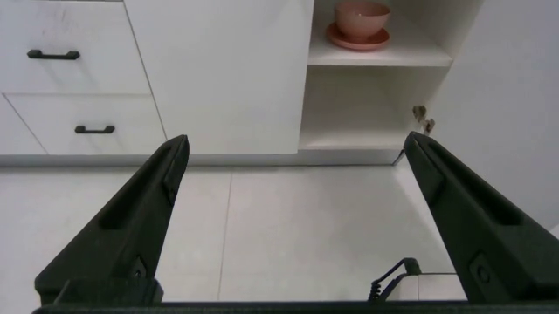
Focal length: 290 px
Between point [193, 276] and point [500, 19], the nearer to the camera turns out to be point [500, 19].
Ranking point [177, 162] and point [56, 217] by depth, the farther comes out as point [56, 217].
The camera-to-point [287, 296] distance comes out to 70.4 centimeters.
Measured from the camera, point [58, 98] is 73.5 centimeters away.
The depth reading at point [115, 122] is 79.0 centimeters.
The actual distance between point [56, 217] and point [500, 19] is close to 122.2 centimeters.
